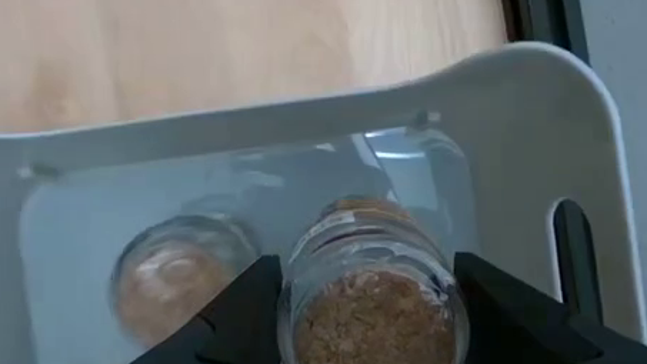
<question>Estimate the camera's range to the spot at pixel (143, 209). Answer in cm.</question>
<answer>It's roughly 18.1cm from the lens.</answer>
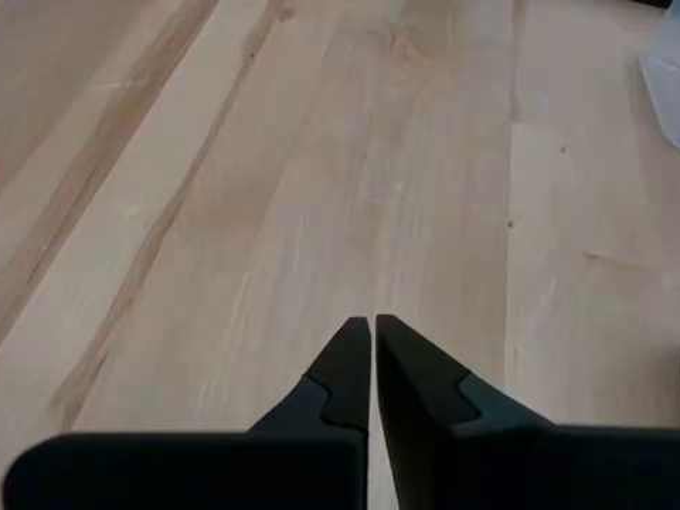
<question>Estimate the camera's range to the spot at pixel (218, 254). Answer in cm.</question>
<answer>It's roughly 24.2cm from the lens.</answer>
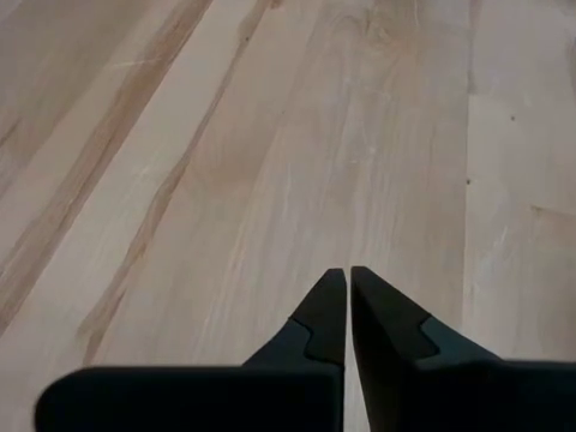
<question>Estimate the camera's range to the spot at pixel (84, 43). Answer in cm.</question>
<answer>It's roughly 30.9cm from the lens.</answer>
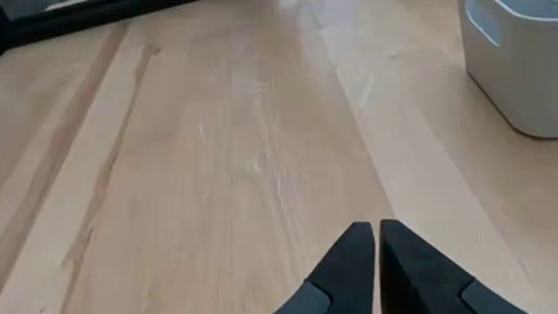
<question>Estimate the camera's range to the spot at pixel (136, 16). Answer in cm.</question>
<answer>It's roughly 68.4cm from the lens.</answer>
